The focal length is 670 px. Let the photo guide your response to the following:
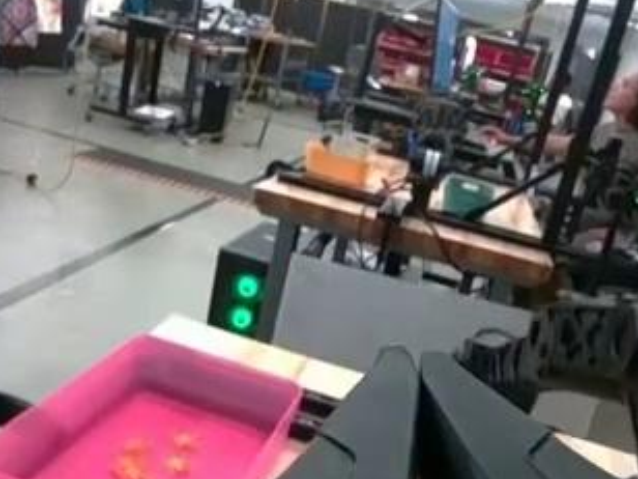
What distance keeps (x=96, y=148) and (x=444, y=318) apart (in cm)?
419.2

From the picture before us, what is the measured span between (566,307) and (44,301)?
2670 mm

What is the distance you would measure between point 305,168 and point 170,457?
1.460m

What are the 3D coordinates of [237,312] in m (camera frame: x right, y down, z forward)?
(-0.274, 0.248, 2.299)

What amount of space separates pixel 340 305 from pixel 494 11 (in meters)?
4.057

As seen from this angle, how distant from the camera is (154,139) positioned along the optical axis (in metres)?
5.648

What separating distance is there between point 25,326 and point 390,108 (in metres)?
1.779

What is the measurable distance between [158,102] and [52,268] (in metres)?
3.301

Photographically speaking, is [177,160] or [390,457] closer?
[390,457]

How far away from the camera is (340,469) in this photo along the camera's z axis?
65 millimetres

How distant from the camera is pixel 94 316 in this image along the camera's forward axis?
8.867 ft

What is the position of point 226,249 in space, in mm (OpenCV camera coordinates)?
(-306, 36, 2291)

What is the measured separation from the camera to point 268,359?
824 mm

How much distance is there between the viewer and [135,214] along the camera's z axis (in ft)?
12.914

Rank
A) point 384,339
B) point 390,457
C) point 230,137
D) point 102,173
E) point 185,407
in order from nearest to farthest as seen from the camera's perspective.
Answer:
point 390,457, point 185,407, point 384,339, point 102,173, point 230,137

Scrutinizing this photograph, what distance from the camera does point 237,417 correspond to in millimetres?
697

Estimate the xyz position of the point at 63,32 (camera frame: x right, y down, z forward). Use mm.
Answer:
(-2210, -1797, 6039)

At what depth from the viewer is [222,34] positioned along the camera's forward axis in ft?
18.417

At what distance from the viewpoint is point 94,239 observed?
11.396ft

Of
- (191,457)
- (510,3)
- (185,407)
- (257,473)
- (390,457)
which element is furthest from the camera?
(510,3)

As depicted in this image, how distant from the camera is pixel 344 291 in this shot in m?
1.650

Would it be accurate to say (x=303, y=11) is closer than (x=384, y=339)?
No

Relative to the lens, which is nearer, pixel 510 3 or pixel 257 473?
pixel 257 473
